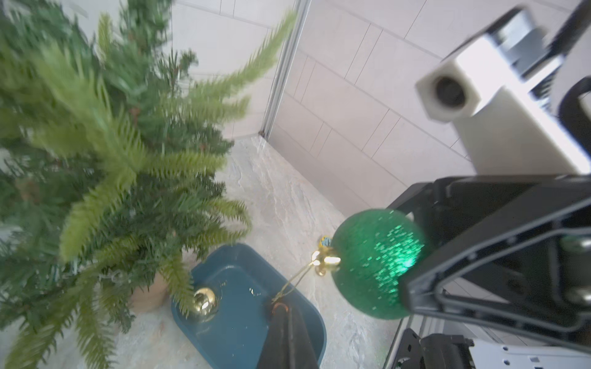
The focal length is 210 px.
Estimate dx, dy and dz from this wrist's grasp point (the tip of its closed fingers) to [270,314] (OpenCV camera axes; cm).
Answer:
(-3.2, 16.6, 30.0)

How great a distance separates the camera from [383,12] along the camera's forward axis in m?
0.496

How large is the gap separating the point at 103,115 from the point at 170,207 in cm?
12.6

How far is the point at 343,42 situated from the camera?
1.879ft

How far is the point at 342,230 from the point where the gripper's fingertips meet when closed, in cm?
5.3

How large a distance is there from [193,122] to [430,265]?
173 mm

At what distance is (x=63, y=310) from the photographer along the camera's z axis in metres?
0.165

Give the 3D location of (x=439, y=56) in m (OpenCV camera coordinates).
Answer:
(0.338, -0.287, 0.458)

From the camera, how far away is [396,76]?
0.519 meters

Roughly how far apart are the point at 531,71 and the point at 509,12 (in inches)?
1.30

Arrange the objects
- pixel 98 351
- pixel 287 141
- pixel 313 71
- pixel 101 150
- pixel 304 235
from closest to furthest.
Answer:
pixel 101 150 < pixel 98 351 < pixel 304 235 < pixel 313 71 < pixel 287 141

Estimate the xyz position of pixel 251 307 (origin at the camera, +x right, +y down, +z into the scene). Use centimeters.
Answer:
(-6.9, 20.2, 39.2)

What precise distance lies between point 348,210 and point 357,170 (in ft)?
0.458

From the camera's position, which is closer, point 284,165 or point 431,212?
point 431,212

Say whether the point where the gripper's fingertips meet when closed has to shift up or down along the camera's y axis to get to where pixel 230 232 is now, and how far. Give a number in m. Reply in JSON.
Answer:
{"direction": "up", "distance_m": 0.020}

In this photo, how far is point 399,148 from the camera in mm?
567

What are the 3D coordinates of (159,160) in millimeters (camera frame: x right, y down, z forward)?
(-88, -21, 142)

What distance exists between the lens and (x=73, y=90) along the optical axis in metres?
0.072

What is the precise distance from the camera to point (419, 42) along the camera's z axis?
0.472 meters

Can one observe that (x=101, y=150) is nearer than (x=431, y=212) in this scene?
Yes

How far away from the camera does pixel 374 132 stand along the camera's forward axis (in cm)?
59.4

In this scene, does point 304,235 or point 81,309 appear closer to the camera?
point 81,309

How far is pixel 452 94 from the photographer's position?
0.414ft

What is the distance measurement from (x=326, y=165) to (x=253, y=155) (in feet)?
0.846

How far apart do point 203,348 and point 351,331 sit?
11.35 inches

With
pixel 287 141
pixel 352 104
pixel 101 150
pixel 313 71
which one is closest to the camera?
pixel 101 150

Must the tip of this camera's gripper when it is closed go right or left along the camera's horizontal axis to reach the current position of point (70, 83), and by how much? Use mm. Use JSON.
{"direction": "left", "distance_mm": 75}
